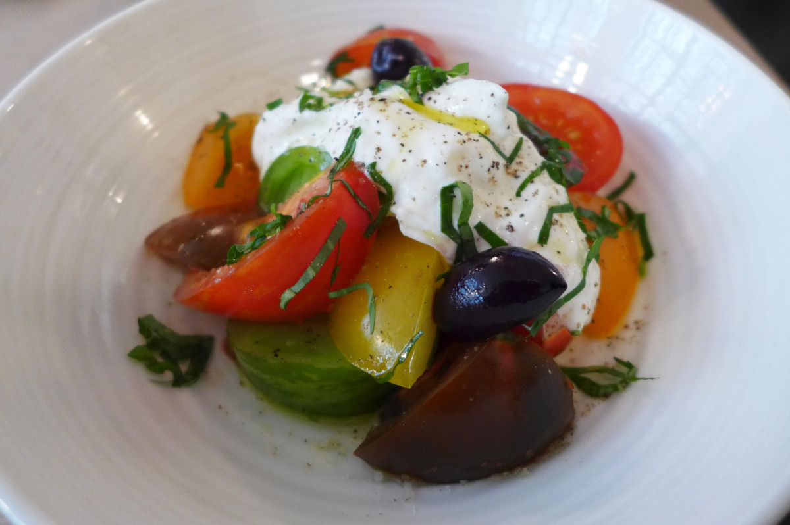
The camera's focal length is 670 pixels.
**Question:** The length of the black olive @ x=495, y=292 is what? (Unit: millimeters) A rough figure will do. Return JSON.
**Answer:** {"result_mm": 25}

**Question:** Quick check: width of the salad? (Unit: millimeters) A rough figure will do. Return JSON.
**Answer:** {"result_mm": 105}

**Question:** Before I do anything, I need to know how wide the black olive @ x=495, y=292 is. (Unit: millimeters) A rough figure will do. Return JSON.
**Answer:** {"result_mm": 16}

**Question:** Of the orange tomato slice @ x=612, y=270 and the red tomato slice @ x=291, y=260, which lies nearer to the camera? Return JSON.
**Answer:** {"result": "red tomato slice"}

